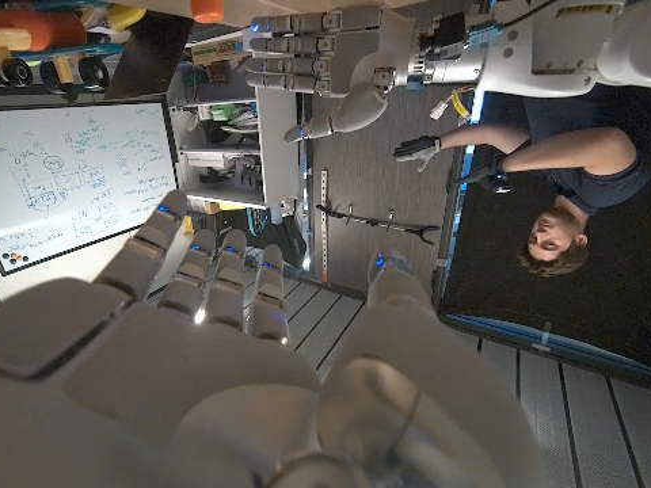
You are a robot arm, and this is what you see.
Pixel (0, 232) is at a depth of 133.0 centimetres.
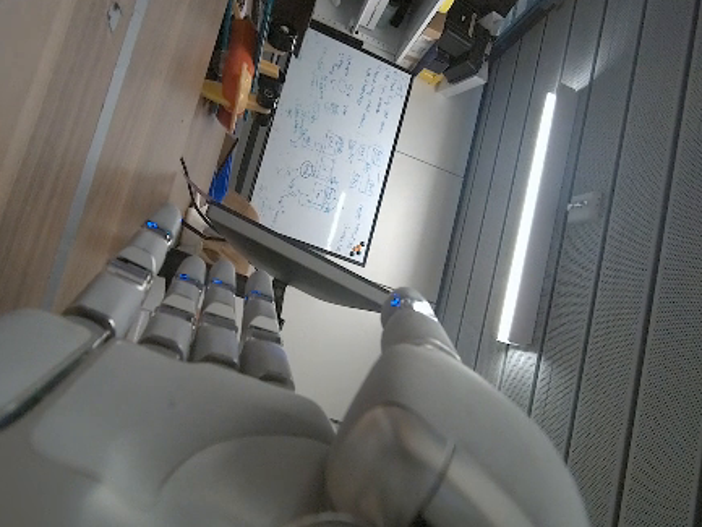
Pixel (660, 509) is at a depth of 124.7 centimetres.
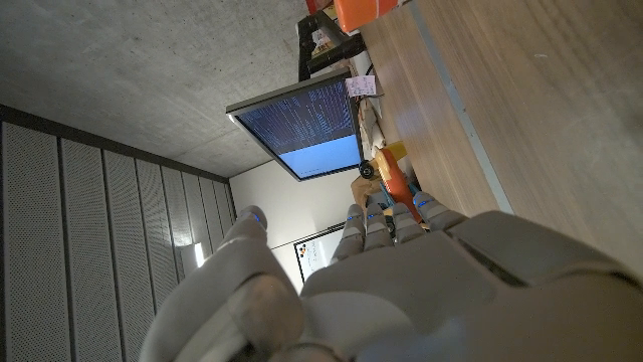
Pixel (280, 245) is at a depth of 227.4 centimetres.
